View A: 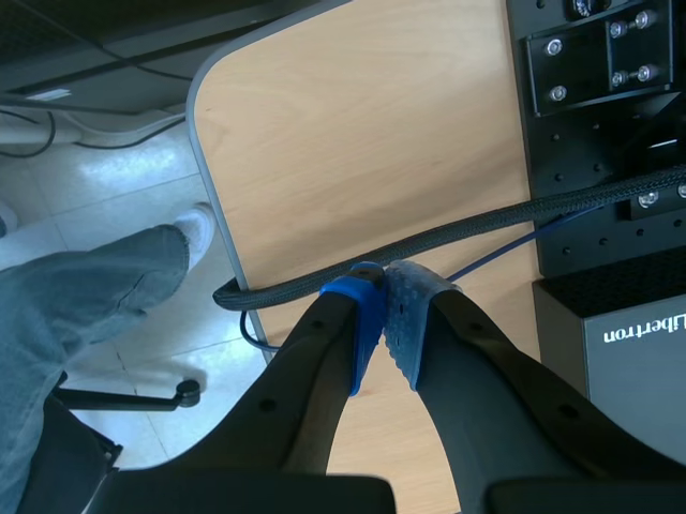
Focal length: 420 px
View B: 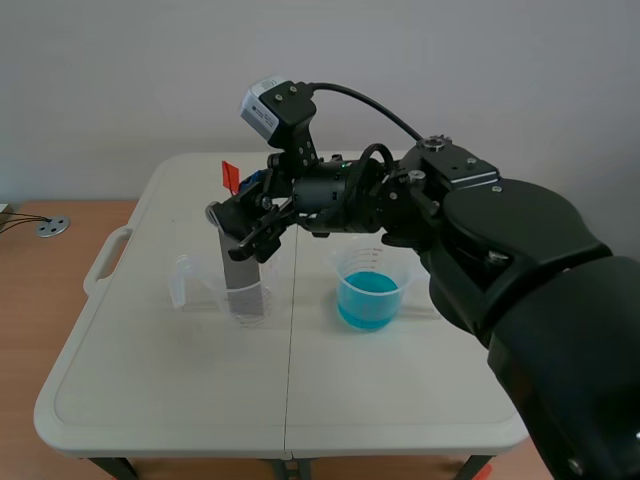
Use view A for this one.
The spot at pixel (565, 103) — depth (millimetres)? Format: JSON {"estimate_mm": 295}
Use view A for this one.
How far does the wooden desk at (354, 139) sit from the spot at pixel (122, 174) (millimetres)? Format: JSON {"estimate_mm": 924}
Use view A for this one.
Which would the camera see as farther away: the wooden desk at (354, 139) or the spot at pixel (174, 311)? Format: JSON {"estimate": "spot at pixel (174, 311)"}
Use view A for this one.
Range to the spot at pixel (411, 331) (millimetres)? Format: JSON {"estimate_mm": 115}
